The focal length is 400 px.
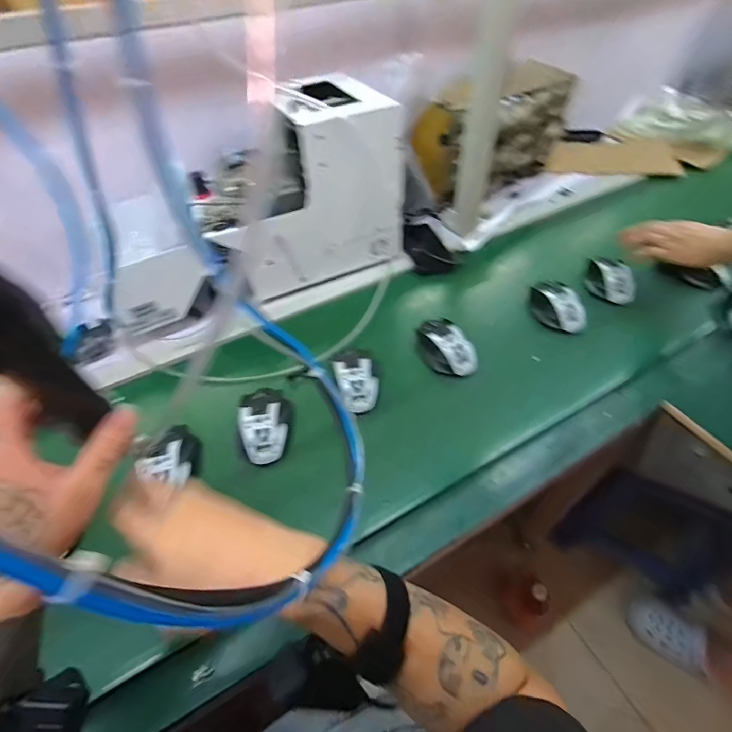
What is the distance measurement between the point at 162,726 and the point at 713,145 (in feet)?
5.252

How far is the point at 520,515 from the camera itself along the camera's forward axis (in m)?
1.162

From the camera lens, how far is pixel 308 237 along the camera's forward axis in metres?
0.682

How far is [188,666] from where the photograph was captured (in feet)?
1.281

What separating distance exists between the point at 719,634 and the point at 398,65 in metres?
1.393

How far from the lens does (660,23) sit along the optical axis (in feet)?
3.772

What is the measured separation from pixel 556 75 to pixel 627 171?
1.093ft

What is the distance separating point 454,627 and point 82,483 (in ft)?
0.927

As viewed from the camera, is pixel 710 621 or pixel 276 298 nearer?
pixel 276 298

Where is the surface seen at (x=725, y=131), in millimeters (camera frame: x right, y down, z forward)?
(926, -605, 1029)

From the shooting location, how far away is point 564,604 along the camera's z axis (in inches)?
42.51

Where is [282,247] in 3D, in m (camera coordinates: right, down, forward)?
(-0.141, -0.201, 0.680)

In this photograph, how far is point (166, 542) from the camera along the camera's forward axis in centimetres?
25.2

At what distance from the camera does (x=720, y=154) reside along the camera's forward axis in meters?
1.049

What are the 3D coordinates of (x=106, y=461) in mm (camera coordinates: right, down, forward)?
(-188, 69, 289)

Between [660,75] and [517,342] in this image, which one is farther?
[660,75]

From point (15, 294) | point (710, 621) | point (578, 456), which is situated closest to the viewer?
point (15, 294)

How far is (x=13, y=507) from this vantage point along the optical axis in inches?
9.87

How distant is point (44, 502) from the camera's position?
26.2 cm

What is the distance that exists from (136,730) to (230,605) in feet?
1.114

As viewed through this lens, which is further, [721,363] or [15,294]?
[721,363]

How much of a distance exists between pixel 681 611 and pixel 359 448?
1160 mm

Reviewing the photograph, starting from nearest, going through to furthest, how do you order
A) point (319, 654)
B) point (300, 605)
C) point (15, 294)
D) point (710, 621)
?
point (15, 294) → point (300, 605) → point (319, 654) → point (710, 621)
